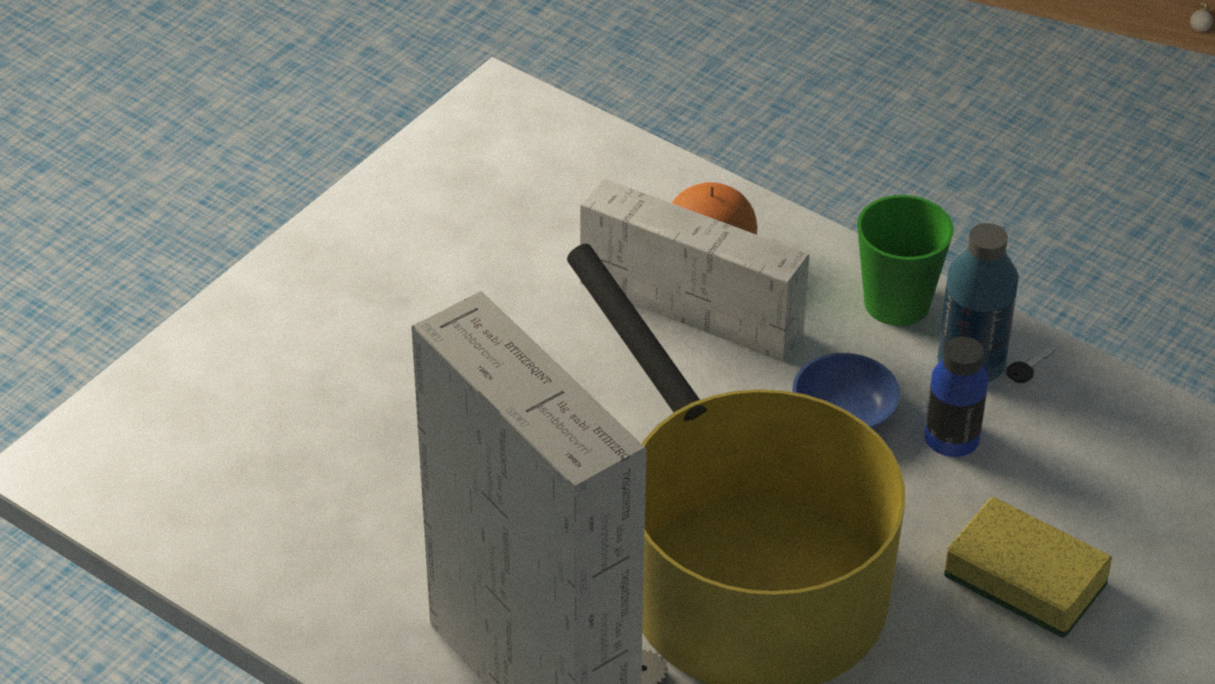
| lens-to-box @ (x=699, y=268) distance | 2.23 m |
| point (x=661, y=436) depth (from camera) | 2.04 m |
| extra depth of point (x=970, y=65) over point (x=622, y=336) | 1.57 m |
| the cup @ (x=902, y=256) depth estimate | 2.30 m |
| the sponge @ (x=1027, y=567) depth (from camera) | 2.05 m |
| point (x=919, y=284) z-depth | 2.24 m |
